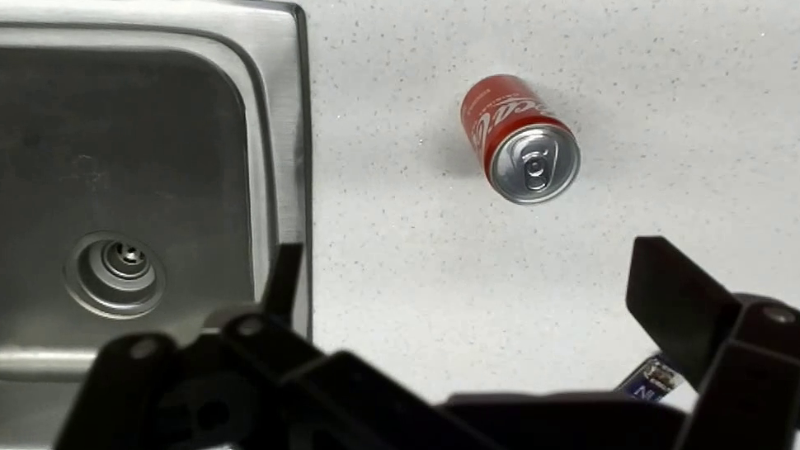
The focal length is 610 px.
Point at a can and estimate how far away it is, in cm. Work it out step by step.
Location: (526, 146)
Opposite edges: (484, 171), (548, 109)
Apparent span = √((548 - 484)² + (171 - 109)²) = 89 px
Physical span ≈ 5.6 cm
Distance = focal length × physical span / apparent span = 610 × 5.6 / 89 = 38.4 cm
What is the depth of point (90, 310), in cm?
69.9
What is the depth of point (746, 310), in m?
0.121
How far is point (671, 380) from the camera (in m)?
0.592
